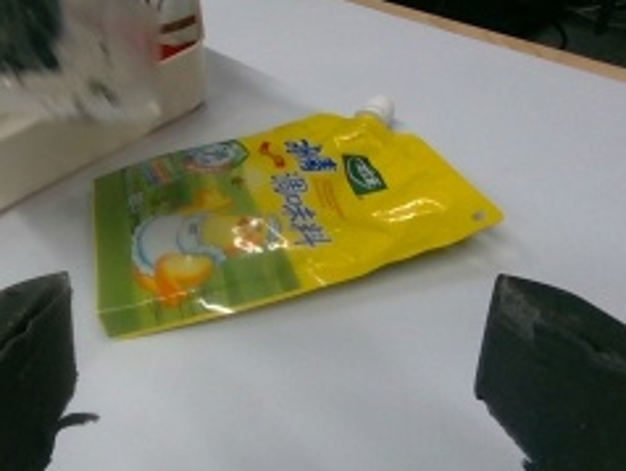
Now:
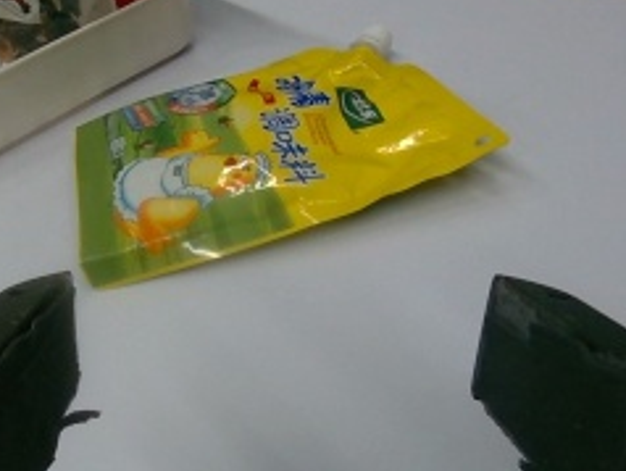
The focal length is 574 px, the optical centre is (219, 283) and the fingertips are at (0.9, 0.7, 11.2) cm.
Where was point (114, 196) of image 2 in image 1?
[132, 250]
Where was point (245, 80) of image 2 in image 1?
[257, 142]
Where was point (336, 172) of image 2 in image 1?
[342, 236]
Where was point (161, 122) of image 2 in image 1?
[177, 180]
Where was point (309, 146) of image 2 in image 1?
[316, 209]
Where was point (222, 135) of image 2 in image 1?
[235, 196]
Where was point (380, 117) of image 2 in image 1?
[383, 184]
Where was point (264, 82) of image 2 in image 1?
[274, 145]
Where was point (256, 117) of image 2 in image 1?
[267, 179]
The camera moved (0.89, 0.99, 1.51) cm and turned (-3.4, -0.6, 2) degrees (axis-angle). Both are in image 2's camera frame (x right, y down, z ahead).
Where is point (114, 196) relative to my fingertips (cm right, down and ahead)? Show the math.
In image 1: (132, 250)
Lens distortion: small
Without the rotation = (132, 250) rotated by (3.4, 0.6, -2) degrees = (136, 219)
Parallax in y = 219 - 196 = 23 px
Pixels from centre = 219 - 283 = -64 px
Depth = (focal length * move down - pixels from centre * move ahead) / parallax = (574 * 0.99 - (-64) * 1.51) / 23 = (568.26 - (-96.64)) / 23 = 664.9 / 23 = 28.9 cm
Right of the camera = (x - centre x) * depth / focal length = (114 - 219) * 28.9 / 574 = -5.3 cm
Down from the camera = (y - centre y) * depth / focal length = (196 - 283) * 28.9 / 574 = -4.4 cm
From the fingertips = (right, down, depth) - fingertips = (-5.3, -4.4, 28.9) - (0.9, 0.7, 11.2) = (-6.2, -5.1, 17.7) cm
Between the fingers? no
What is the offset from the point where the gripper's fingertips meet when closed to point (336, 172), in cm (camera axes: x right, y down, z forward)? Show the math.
In image 1: (342, 236)
Lens distortion: small
Without the rotation = (342, 236) rotated by (3.4, 0.6, -2) degrees = (347, 197)
Parallax in y = 197 - 172 = 25 px
Pixels from centre = 197 - 283 = -86 px
Depth = (focal length * move down - pixels from centre * move ahead) / parallax = (574 * 0.99 - (-86) * 1.51) / 25 = (568.26 - (-129.86)) / 25 = 698.12 / 25 = 27.9 cm
Right of the camera = (x - centre x) * depth / focal length = (336 - 219) * 27.9 / 574 = 5.7 cm
Down from the camera = (y - centre y) * depth / focal length = (172 - 283) * 27.9 / 574 = -5.4 cm
From the fingertips = (right, down, depth) - fingertips = (5.7, -5.4, 27.9) - (0.9, 0.7, 11.2) = (4.8, -6.1, 16.7) cm
Between the fingers? no
